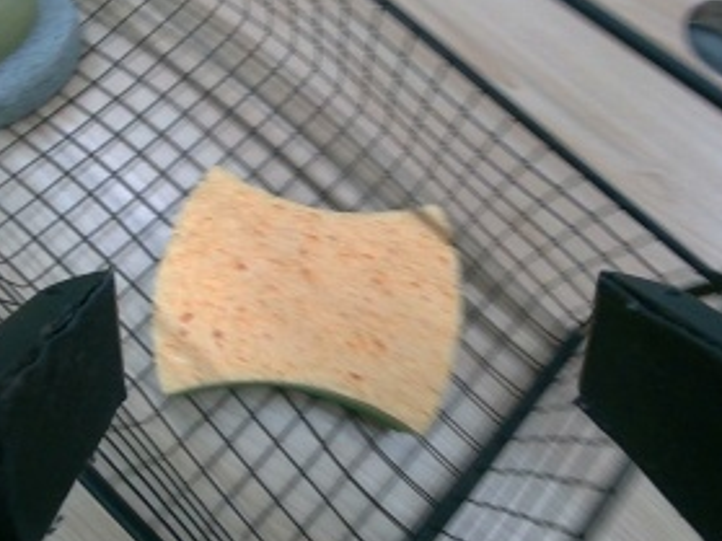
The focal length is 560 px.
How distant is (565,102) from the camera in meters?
0.260

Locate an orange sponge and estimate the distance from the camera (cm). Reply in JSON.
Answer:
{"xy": [314, 293], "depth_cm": 18.3}

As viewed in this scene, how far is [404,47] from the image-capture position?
0.830 feet

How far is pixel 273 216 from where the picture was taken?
0.189 meters

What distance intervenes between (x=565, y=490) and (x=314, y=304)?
114mm

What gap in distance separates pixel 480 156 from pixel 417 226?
0.209 ft

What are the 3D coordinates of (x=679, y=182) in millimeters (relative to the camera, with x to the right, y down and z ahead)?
(137, -38, 257)

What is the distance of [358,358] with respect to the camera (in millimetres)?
179

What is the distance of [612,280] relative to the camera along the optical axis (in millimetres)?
93

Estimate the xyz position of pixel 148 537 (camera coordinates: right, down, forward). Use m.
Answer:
(-0.040, 0.051, 0.103)

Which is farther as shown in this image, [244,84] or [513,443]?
[244,84]

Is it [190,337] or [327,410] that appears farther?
[327,410]

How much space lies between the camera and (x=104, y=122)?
21.7cm

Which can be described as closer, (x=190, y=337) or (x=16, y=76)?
(x=190, y=337)

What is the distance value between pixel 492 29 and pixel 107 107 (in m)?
0.176

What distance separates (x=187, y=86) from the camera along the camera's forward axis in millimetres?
228

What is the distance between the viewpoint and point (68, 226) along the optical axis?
201 millimetres

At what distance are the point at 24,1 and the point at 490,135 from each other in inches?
7.54
